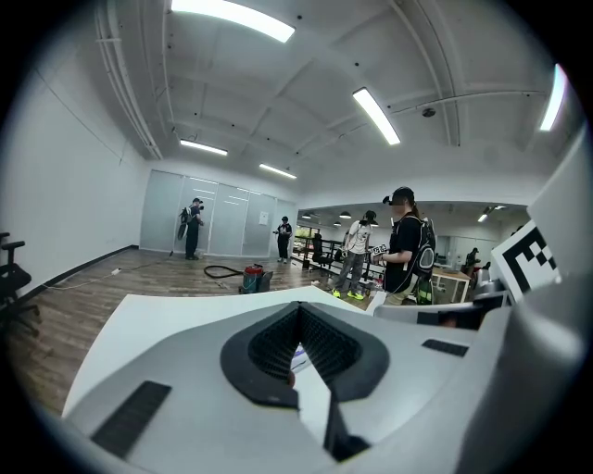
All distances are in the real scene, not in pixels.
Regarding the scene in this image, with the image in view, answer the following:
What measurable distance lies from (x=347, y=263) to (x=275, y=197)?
3.560 meters

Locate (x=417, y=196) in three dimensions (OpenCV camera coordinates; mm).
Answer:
(2438, -784, 2271)

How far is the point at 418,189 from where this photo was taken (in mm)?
2258

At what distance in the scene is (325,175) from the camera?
4.465 m

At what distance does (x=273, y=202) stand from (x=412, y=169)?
4225mm

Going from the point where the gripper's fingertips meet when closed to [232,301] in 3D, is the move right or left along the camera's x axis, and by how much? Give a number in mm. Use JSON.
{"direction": "left", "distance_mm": 267}

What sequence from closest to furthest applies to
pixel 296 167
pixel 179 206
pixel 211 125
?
1. pixel 211 125
2. pixel 179 206
3. pixel 296 167

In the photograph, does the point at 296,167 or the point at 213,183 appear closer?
the point at 213,183

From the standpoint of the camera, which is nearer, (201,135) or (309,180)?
(201,135)

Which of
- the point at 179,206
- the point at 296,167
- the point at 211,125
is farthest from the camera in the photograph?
the point at 296,167

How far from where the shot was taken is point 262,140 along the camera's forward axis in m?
3.447

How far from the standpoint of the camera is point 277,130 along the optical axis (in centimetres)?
309.4

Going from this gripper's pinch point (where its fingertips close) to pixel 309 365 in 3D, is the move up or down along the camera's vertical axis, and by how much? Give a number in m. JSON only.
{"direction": "down", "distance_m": 0.251}

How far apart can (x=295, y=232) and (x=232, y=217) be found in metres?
2.440

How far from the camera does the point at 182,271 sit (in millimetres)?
2155

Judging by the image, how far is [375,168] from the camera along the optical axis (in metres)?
3.035

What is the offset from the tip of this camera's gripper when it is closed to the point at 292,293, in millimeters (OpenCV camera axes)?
(-33, 242, 573)

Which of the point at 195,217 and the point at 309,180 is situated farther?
the point at 309,180

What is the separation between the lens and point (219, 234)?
397.9 centimetres

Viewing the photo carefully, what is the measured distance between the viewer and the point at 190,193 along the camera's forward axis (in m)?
3.395

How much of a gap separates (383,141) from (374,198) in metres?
1.428

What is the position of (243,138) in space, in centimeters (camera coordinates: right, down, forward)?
(-143.4, -258.5, 315.2)

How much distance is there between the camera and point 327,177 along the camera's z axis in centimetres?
439.6

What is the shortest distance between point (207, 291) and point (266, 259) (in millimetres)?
2909

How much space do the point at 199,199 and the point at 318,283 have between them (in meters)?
3.998

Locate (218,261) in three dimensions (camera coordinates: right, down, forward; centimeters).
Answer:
(-209.6, 70.1, 339.8)

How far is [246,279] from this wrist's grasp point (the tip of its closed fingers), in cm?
208.1
